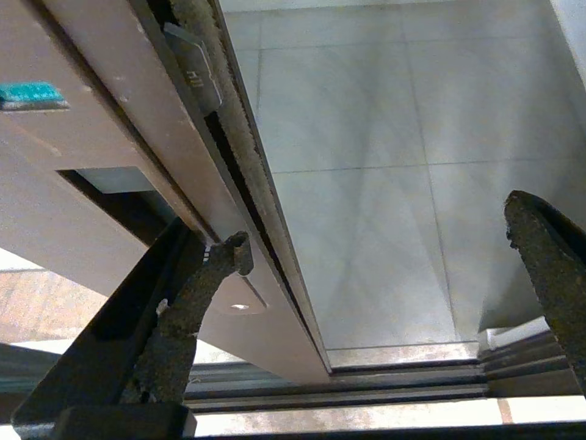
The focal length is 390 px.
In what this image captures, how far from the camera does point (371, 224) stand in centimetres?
115.0

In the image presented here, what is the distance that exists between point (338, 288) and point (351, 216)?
0.22 meters

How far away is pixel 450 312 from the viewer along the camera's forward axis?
1049 millimetres

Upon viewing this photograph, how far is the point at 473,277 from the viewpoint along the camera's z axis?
1.06 meters

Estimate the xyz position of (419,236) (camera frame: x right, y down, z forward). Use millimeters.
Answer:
(375, 50, 1120)

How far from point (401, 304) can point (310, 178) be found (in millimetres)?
466

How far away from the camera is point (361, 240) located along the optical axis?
1.14 meters

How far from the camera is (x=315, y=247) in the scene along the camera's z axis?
1155 millimetres

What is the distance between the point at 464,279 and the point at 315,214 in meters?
0.47

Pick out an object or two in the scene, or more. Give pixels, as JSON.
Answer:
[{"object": "metal floor track", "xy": [403, 373]}, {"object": "pale tiled balcony floor", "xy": [356, 153]}, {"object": "small screw", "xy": [239, 307]}]

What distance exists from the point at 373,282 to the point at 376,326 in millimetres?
122

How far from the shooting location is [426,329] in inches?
41.19

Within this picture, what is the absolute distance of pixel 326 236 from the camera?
3.810 ft

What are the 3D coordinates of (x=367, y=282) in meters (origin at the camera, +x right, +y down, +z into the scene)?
(0.218, 0.178, 1.105)

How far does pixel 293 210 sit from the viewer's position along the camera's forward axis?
119.7 centimetres
